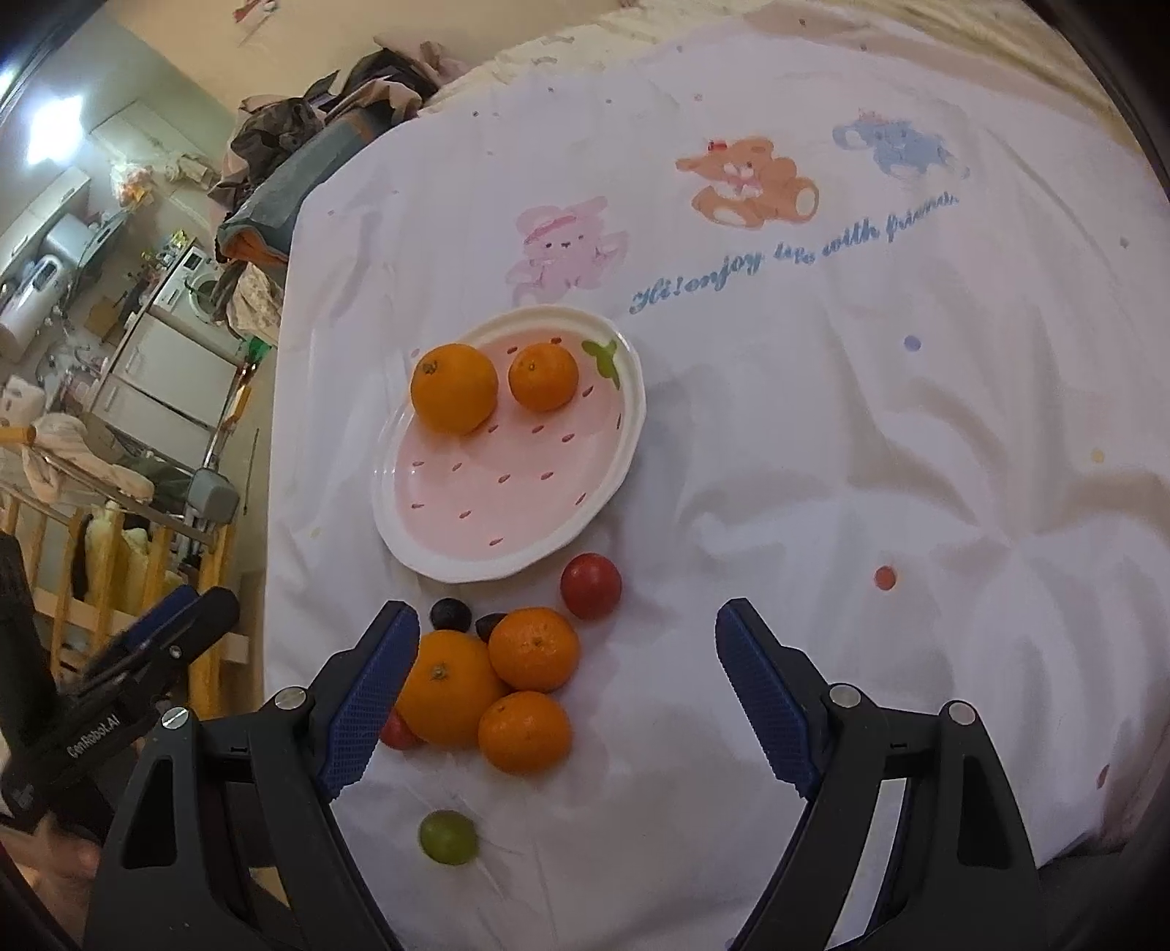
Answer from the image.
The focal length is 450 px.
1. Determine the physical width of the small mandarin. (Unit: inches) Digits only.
1.8
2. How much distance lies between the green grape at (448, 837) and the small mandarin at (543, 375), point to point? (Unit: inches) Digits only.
10.5
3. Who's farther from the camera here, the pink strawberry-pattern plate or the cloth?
pink strawberry-pattern plate
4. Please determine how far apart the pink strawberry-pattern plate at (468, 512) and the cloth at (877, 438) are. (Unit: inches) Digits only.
9.6
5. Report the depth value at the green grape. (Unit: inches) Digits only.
6.7
